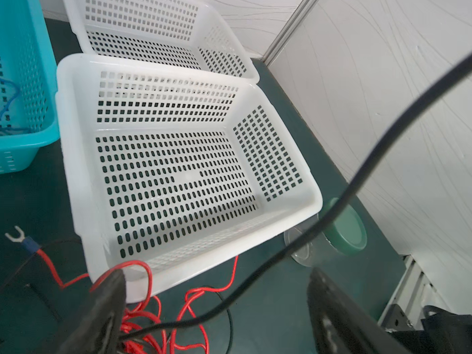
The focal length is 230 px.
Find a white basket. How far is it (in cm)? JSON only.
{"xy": [187, 170], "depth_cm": 39.1}
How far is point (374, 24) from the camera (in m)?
0.609
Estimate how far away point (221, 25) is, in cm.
55.7
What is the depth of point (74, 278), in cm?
24.9
